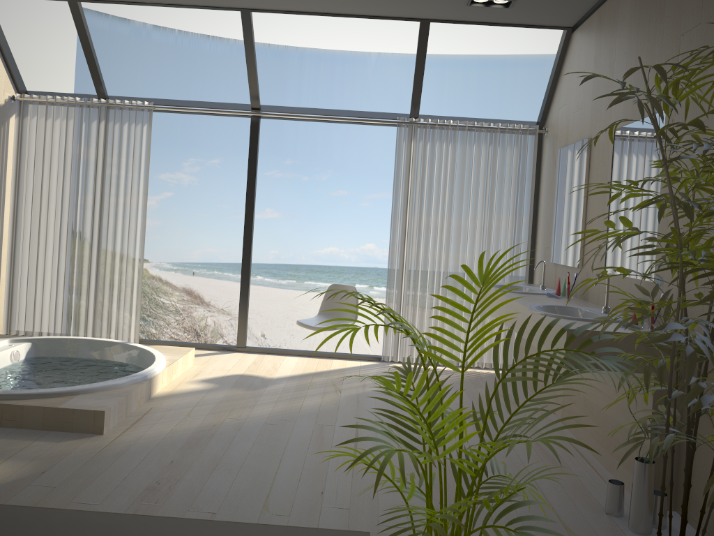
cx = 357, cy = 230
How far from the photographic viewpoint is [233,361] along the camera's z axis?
4.99m

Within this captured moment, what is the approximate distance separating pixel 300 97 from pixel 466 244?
11174mm

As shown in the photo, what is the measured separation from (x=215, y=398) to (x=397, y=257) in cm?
200

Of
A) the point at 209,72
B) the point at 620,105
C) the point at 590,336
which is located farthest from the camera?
the point at 209,72

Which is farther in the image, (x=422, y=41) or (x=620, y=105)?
(x=422, y=41)

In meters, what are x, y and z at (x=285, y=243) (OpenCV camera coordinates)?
(-1.80, 0.31, 15.59)

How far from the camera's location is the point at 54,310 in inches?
210

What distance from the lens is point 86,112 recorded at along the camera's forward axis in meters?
5.29

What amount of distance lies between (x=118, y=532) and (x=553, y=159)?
13.0 feet

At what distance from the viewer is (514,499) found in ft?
9.01

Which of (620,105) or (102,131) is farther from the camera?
(102,131)

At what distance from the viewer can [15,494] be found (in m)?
2.49

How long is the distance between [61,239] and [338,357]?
2.59 meters

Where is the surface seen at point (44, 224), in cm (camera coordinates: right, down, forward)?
(-269, -6, 532)

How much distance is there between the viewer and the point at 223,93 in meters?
15.2

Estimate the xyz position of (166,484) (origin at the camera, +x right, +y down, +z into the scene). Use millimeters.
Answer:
(-824, 1096, 2675)

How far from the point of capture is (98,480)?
2666 mm

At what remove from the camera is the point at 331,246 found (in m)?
15.7

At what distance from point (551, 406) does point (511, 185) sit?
6.18 feet

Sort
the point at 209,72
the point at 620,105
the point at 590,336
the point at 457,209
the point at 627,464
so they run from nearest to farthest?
the point at 590,336 < the point at 627,464 < the point at 620,105 < the point at 457,209 < the point at 209,72

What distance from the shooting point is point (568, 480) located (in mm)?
3001

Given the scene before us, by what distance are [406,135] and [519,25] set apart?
1.25 meters

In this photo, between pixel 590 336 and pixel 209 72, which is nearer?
pixel 590 336
